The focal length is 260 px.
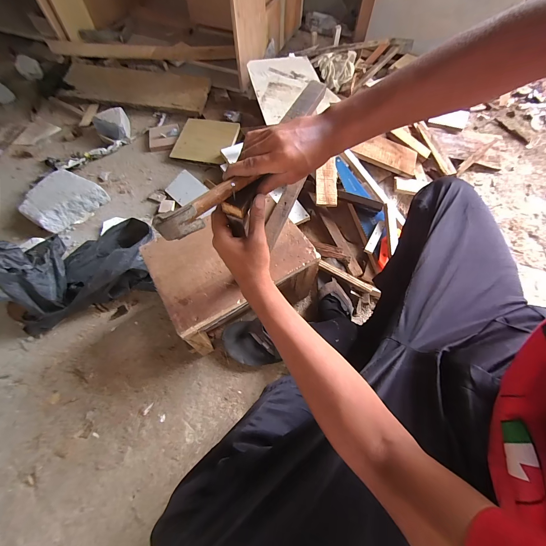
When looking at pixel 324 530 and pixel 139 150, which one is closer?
pixel 324 530

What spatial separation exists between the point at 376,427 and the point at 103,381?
648mm

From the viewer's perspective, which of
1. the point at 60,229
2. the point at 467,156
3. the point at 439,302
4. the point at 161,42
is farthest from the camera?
the point at 161,42

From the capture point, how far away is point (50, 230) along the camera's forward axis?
827 millimetres

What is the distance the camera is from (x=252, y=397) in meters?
0.62

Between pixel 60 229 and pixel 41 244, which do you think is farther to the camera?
pixel 60 229

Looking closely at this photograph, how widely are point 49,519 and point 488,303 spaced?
91.4 cm

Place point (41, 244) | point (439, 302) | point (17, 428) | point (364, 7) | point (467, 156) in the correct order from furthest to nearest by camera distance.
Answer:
point (364, 7) → point (467, 156) → point (41, 244) → point (17, 428) → point (439, 302)

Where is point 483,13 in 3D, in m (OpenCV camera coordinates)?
(0.960, -1.182, 1.209)

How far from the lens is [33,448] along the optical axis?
0.57 metres

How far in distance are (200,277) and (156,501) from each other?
1.559ft

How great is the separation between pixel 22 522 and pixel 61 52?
1.69m

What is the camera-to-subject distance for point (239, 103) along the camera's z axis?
3.722 ft

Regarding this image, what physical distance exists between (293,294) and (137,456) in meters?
0.52

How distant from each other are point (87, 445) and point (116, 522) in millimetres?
165

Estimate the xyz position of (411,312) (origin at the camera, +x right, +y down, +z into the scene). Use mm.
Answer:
(230, 66, 431)

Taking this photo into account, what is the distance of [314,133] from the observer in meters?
0.33

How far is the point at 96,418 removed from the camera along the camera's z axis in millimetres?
600

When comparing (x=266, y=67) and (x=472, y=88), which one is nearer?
(x=472, y=88)

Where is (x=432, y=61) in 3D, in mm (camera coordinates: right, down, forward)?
(171, -228, 285)

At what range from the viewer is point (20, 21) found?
1331mm

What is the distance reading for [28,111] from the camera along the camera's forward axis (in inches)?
43.47

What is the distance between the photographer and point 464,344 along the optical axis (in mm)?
370
